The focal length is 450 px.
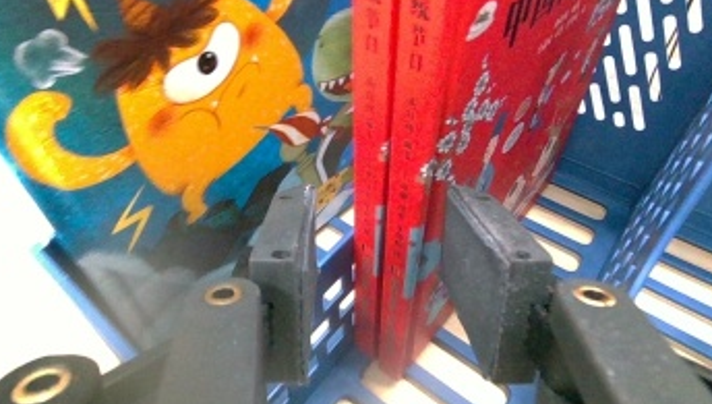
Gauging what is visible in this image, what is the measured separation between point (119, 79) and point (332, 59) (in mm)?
99

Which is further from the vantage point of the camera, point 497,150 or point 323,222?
point 323,222

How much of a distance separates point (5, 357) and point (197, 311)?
0.736 ft

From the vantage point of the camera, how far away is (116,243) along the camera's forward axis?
168 mm

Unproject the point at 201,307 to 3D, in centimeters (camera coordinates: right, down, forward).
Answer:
(-2.2, 1.5, 6.4)

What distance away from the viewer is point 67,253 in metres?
0.156

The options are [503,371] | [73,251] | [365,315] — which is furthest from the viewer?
[365,315]

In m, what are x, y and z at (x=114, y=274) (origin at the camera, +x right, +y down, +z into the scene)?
(-0.095, 0.028, 0.173)

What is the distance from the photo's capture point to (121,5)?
13.2cm

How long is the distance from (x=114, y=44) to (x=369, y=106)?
0.090 meters

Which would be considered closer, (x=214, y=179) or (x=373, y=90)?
(x=373, y=90)

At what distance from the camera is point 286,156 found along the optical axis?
8.60 inches

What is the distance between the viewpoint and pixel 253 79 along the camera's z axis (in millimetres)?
182

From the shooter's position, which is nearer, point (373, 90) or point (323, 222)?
point (373, 90)

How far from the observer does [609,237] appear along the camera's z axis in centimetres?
26.3

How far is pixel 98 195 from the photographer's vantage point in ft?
0.506

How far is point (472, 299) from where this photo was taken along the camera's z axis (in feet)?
0.289

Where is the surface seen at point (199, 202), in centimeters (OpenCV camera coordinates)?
(-6.7, 0.0, 19.0)

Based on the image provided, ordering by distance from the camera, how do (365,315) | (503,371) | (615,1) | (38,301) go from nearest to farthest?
(503,371) < (365,315) < (615,1) < (38,301)

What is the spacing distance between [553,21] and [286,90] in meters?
0.109

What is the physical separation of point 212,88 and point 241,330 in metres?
0.131

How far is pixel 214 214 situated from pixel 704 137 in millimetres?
190

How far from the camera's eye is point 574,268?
25.0 cm
